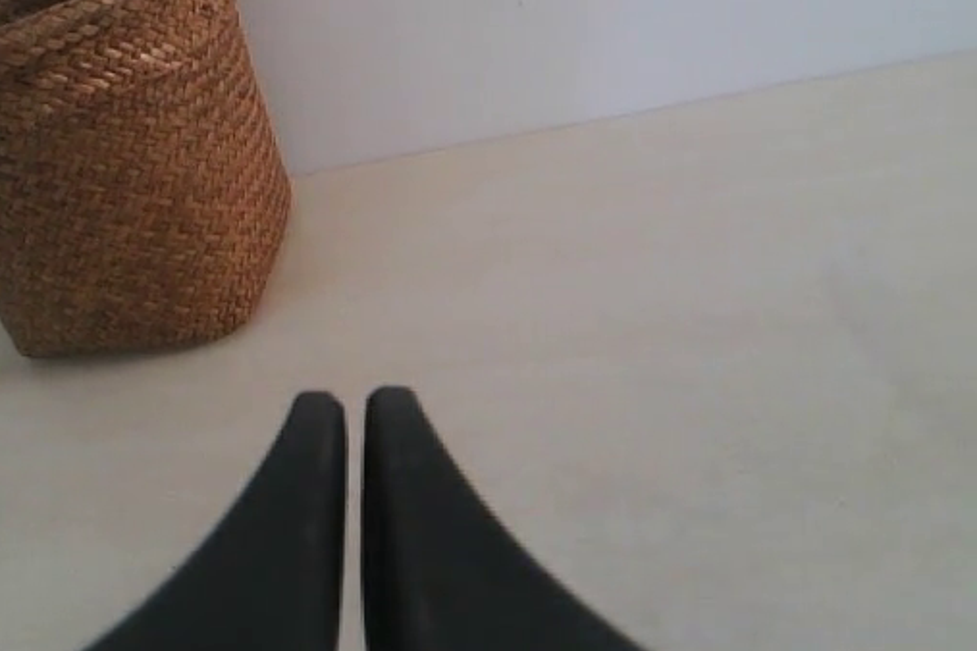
**How far is the basket located at (45, 74) from my fingertips (cm)? Digits only.**
38.9

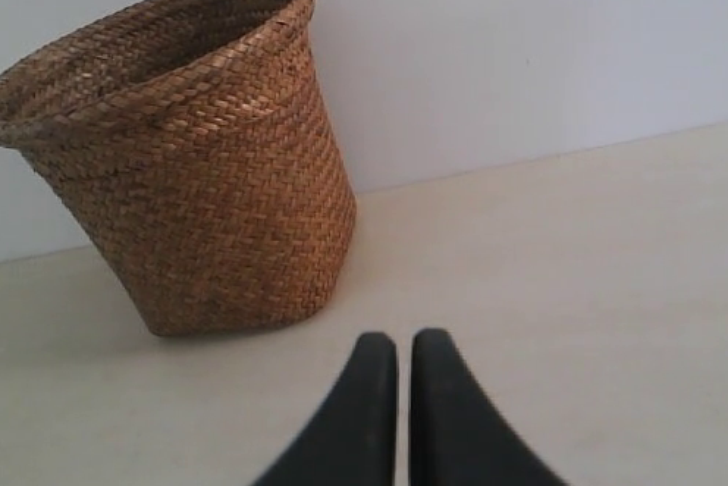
**How far is the basket located at (170, 119) from my fingertips (cm)? Digits only.**
39.1

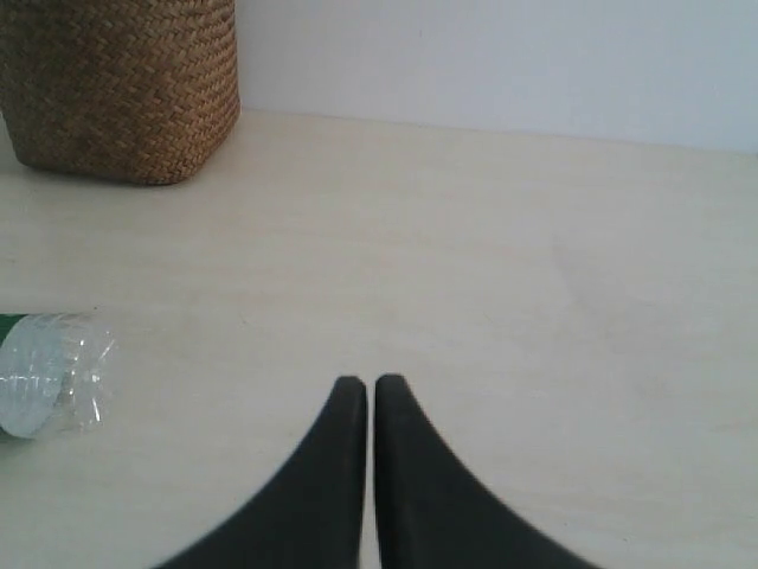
**How far is the basket located at (120, 89) from my fingertips (cm)? Digits only.**
44.7

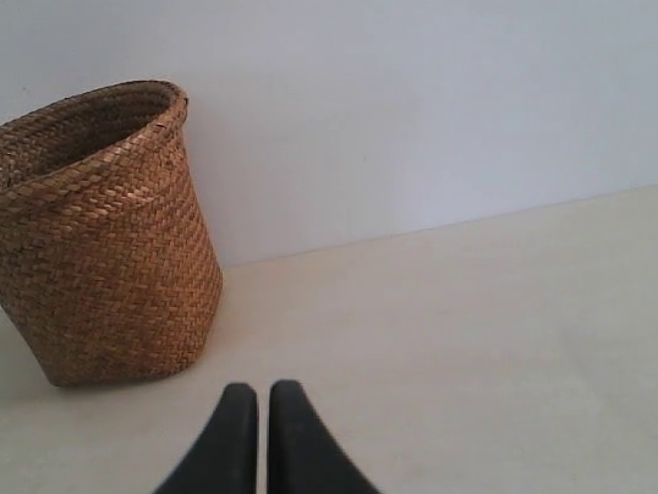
**How far is the basket located at (69, 206) from my fingertips (cm)? Digits only.**
39.0

